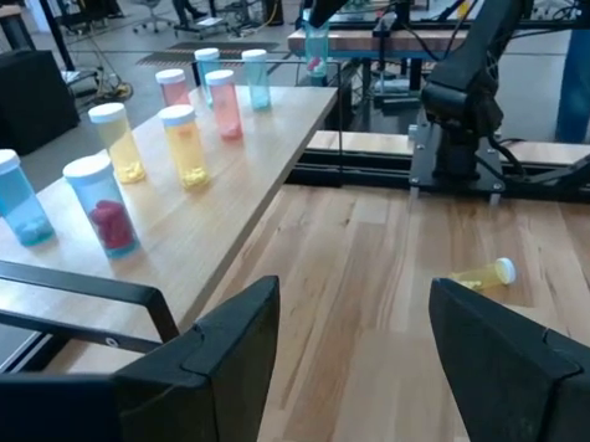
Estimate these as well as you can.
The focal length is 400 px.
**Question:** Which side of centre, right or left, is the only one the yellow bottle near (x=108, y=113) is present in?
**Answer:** Left.

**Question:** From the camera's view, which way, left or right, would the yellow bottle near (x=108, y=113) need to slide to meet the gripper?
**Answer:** Right.

